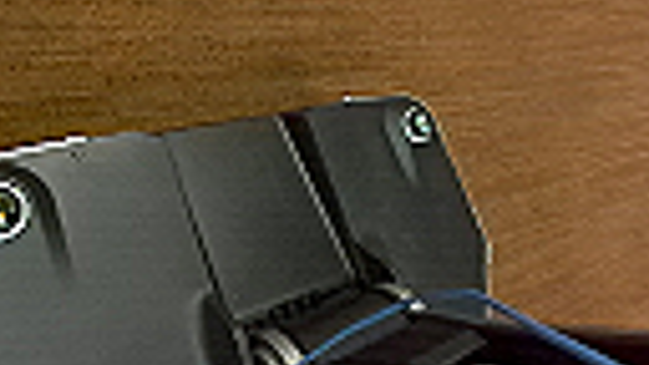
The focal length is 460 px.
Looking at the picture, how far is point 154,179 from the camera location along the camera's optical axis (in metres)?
0.485

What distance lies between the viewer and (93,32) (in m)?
0.748

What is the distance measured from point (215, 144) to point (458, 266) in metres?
0.384

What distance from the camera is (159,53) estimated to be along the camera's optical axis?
726 mm

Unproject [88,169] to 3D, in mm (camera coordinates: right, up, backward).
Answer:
(-240, 13, -453)

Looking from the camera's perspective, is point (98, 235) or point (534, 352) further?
point (98, 235)

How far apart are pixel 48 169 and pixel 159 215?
0.115 m

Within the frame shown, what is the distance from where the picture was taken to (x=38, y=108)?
643 millimetres

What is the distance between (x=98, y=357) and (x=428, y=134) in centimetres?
53.5

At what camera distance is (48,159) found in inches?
17.02

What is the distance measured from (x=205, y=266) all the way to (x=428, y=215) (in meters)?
0.338

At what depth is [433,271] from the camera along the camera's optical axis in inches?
25.35

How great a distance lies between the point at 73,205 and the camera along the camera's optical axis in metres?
0.434

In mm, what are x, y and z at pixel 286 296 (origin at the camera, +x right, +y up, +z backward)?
(-46, -136, -540)

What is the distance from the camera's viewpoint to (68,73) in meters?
0.700

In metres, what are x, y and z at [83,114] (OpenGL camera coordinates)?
(-0.353, 0.101, -0.654)

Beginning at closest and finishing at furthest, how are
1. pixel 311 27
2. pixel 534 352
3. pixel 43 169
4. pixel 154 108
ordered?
1. pixel 534 352
2. pixel 43 169
3. pixel 154 108
4. pixel 311 27

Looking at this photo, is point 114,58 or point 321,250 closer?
point 321,250

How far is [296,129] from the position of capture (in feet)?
2.097

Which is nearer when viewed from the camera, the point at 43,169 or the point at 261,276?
the point at 43,169

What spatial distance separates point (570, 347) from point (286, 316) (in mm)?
342

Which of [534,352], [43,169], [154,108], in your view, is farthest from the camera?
[154,108]

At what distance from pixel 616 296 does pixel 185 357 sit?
103.4 cm
